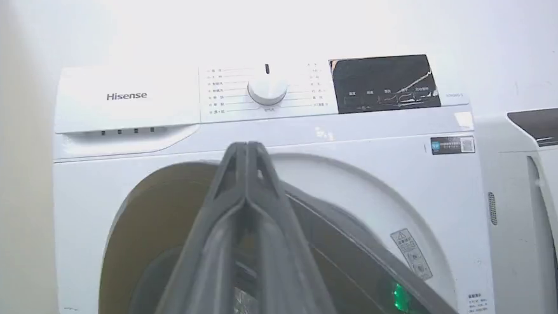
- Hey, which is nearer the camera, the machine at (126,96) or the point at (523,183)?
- the machine at (126,96)
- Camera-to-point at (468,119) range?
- 471 mm
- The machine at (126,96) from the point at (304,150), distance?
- 267 mm
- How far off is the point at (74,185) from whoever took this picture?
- 406 mm
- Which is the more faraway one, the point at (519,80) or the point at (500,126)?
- the point at (519,80)
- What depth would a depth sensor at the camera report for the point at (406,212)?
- 467 mm
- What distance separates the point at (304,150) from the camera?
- 447 mm
